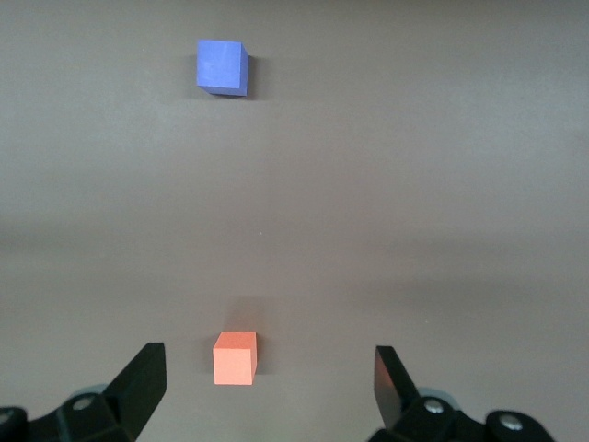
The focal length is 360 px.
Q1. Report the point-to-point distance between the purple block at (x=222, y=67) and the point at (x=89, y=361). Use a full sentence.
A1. The point at (x=89, y=361) lies at a distance from the purple block at (x=222, y=67) of about 54.9 cm.

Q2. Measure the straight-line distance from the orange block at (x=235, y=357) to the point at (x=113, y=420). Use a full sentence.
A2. distance from the orange block at (x=235, y=357) to the point at (x=113, y=420) is roughly 48.3 cm

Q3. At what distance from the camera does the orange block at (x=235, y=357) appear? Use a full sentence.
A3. Relative to the camera, the orange block at (x=235, y=357) sits at a depth of 56.2 cm.

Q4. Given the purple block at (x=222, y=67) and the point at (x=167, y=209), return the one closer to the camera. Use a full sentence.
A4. Of the purple block at (x=222, y=67) and the point at (x=167, y=209), the shallower in depth is the purple block at (x=222, y=67).

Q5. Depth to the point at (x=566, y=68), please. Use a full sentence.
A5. The picture puts the point at (x=566, y=68) at a depth of 52.9 cm.

